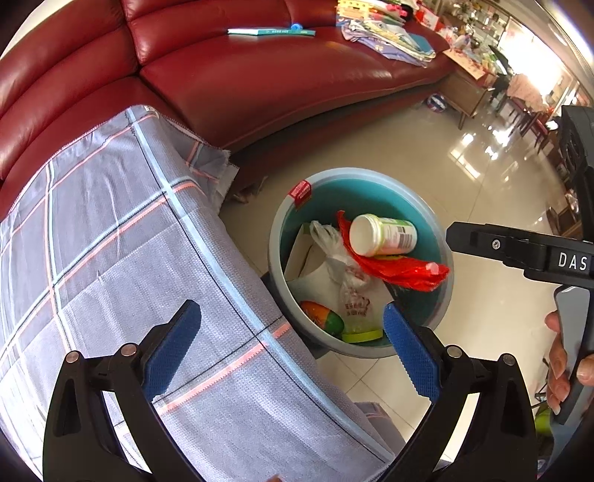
How distant is the point at (351, 383) from the point at (211, 195)?
[1] 125.1 cm
[2] 60.7 cm
Answer: [2]
How distant is the point at (407, 300) from the point at (284, 252)?
[1] 8.6 cm
[2] 18.7 cm
Answer: [2]
How distant is the point at (422, 136) from the point at (399, 62)?
[1] 55.5 cm
[2] 84.0 cm
Answer: [1]
camera to the point at (211, 195) distance pls
[1] 134.4 cm
[2] 41.6 cm
[3] 90.9 cm
[4] 61.5 cm
Answer: [2]
